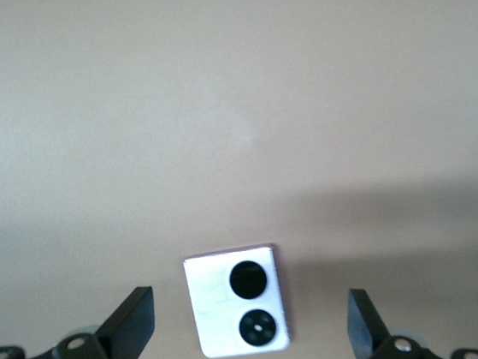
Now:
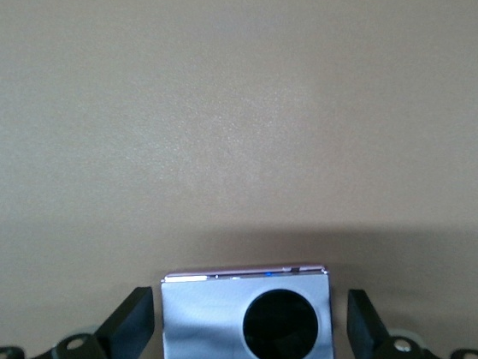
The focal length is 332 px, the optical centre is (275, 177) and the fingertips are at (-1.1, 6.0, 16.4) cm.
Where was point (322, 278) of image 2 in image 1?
[266, 250]
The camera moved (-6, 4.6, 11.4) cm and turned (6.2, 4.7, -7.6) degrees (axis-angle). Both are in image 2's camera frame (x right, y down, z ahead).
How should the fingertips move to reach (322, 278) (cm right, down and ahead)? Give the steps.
Same point in image 1: (266, 250)
Lens distortion: small
Without the rotation = (266, 250) rotated by (-6.2, -4.7, 7.6) degrees = (226, 286)
Parallax in x = 226 - 322 = -96 px
Pixels from centre = 226 - 275 = -49 px
Depth = (focal length × move right - pixels from centre × move ahead) / parallax = (332 × (-6) - (-49) × 11.4) / (-96) = (-1992 - (-558.6)) / (-96) = -1433.4 / (-96) = 14.9 cm
Right of the camera = (x - centre x) × depth / focal length = (322 - 275) × 14.9 / 332 = 2.1 cm
Down from the camera = (y - centre y) × depth / focal length = (278 - 177) × 14.9 / 332 = 4.5 cm
From the fingertips = (right, down, depth) - fingertips = (2.1, 4.5, 14.9) - (-1.1, 6.0, 16.4) = (3.2, -1.5, -1.5) cm
Between the fingers? maybe
